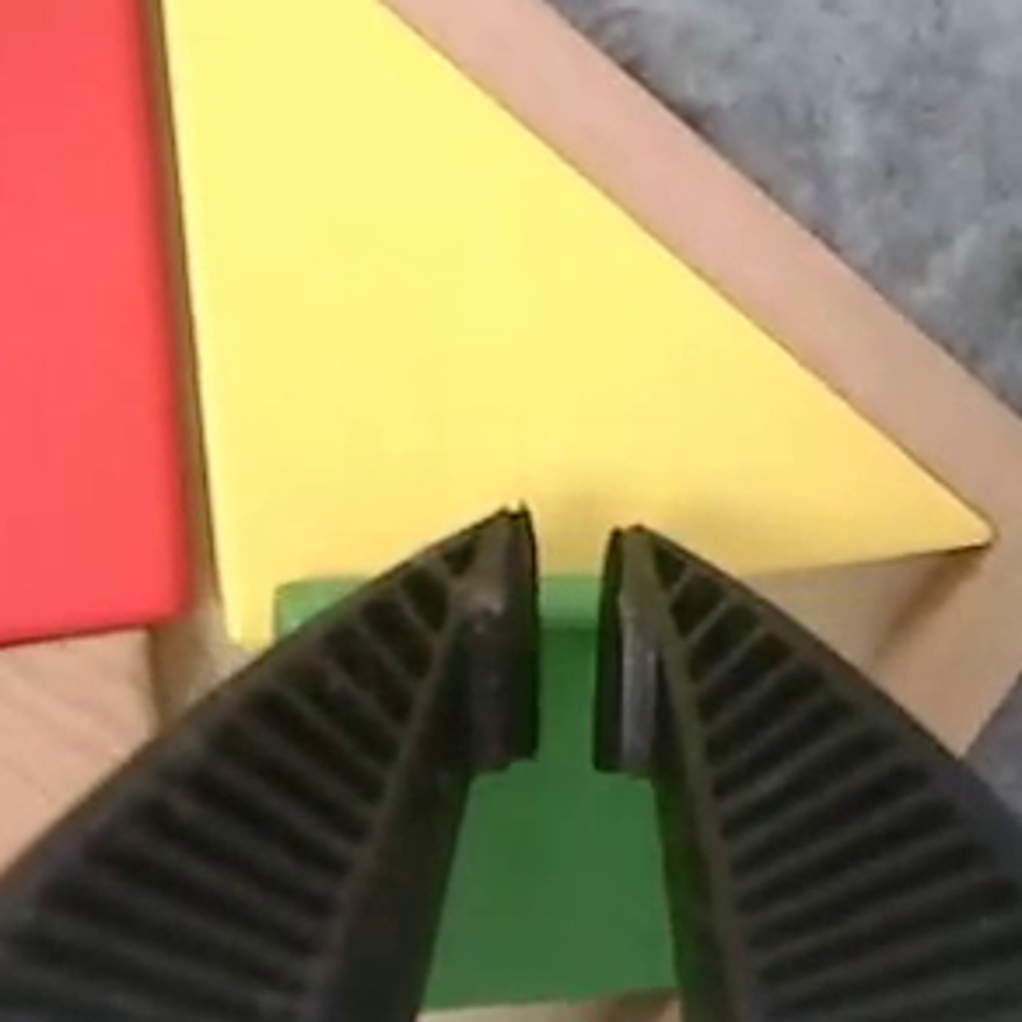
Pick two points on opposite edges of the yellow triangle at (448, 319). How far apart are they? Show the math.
Real span ≈ 4.5 cm
Endpoints: (221, 583), (575, 172)
Span in the image = sqrt((575 - 221)^2 + (583 - 172)^2) = 542 px
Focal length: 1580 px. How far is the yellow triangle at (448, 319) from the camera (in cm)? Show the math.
Depth = focal length * real span / span in the image = 1580 * 4.5 / 542 = 13.1 cm
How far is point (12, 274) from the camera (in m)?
0.124
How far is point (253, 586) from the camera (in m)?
0.128
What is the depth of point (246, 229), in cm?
13.0
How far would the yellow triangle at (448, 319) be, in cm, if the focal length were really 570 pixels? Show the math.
Depth = focal length * real span / span in the image = 570 * 4.5 / 542 = 4.7 cm
